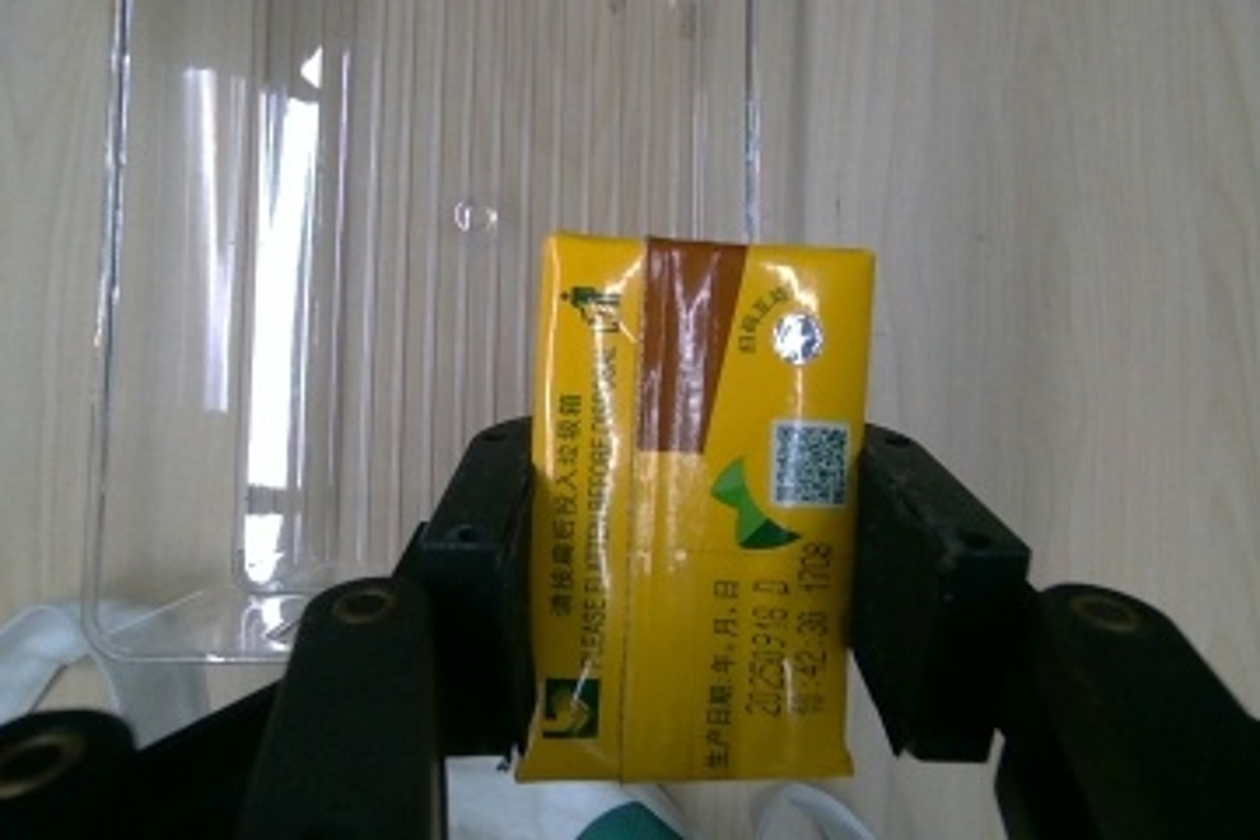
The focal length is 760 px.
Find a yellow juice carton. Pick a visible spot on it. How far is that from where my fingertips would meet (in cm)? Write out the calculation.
Where the fingertips would meet: at (671, 464), depth ≈ 11.2 cm
Yellow juice carton: at (701, 365), depth ≈ 7.7 cm
Ahead = object depth - fingertip depth = 7.7 - 11.2 = -3.5 cm
Right of the fingertips ≈ 0.0 cm
Down from the fingertips ≈ -1.2 cm
Straight-line distance = √(ahead² + right² + down²) = √((-3.5)² + 0.0² + (-1.2)²) = 3.7 cm
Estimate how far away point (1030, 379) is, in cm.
27.1
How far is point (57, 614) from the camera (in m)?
0.22
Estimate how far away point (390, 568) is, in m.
0.25
